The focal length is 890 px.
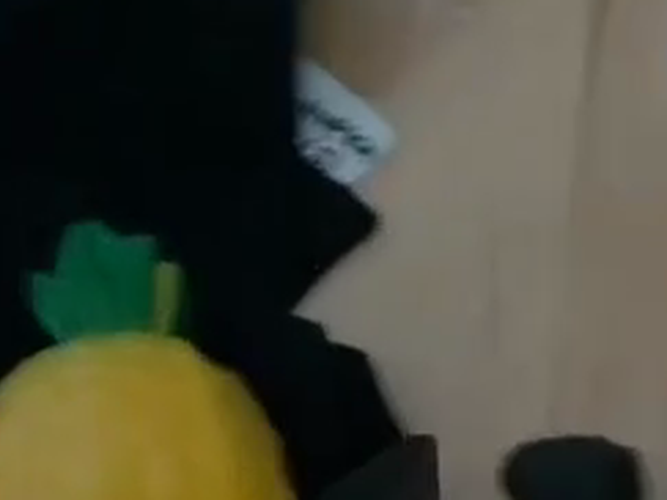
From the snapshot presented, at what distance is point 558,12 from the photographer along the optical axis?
22.9 centimetres

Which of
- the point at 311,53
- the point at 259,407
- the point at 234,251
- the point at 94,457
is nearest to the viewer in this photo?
the point at 94,457

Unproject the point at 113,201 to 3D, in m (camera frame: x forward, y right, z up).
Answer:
(0.220, -0.048, 0.010)

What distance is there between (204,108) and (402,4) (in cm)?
6.1

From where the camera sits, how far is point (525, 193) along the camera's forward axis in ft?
0.668

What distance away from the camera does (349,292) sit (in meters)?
0.202

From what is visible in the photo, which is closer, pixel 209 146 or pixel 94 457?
pixel 94 457

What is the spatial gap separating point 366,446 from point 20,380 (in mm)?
61

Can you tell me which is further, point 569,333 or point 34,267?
point 34,267

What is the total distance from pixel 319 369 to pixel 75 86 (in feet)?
0.331

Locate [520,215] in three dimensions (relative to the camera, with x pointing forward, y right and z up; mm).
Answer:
(201, 42, 8)

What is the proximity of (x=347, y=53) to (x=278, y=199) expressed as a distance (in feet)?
0.162

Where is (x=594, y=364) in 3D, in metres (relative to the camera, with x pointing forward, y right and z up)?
(0.178, 0.054, -0.023)

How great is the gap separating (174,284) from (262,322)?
0.024m

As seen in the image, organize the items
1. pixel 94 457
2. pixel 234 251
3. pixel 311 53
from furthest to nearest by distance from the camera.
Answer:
pixel 311 53 > pixel 234 251 > pixel 94 457

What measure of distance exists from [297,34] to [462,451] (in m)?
0.110

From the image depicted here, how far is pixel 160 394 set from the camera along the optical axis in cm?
15.9

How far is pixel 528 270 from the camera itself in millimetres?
193

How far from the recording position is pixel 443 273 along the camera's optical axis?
19.8 cm

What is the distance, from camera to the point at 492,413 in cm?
17.8

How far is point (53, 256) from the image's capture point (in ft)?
0.709

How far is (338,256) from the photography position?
0.207 metres

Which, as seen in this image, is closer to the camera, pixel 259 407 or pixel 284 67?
pixel 259 407
